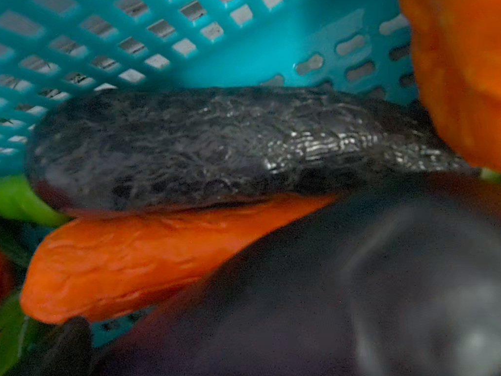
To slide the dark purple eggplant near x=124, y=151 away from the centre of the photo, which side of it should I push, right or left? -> right
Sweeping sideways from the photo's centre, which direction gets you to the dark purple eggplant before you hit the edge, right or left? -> left
